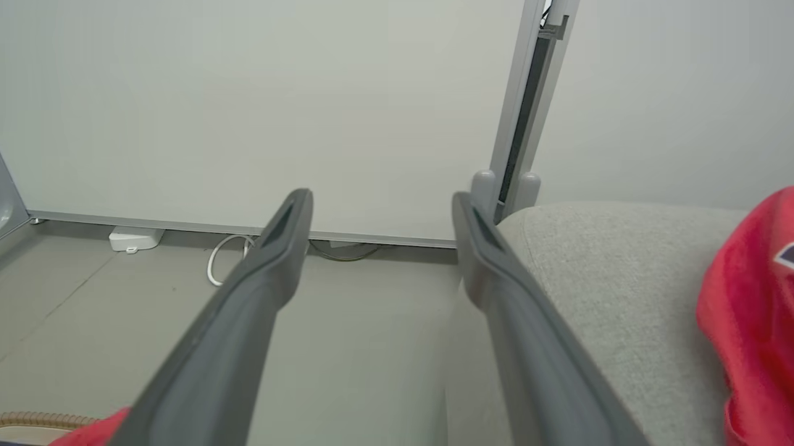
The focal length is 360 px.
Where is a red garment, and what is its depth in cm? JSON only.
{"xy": [776, 291], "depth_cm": 16.0}
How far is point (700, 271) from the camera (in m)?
0.240
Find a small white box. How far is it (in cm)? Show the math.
Location: (132, 238)
Edge pixels: (109, 239), (158, 242)
Apparent span = √((158 − 109)² + (242 − 239)²) = 49 px
Physical span ≈ 9.8 cm
Depth = focal length × physical span / apparent span = 360 × 9.8 / 49 = 72.0 cm
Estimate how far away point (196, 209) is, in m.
0.699
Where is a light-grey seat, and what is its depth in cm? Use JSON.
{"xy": [615, 256], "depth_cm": 26.3}
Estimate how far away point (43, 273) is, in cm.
67.5
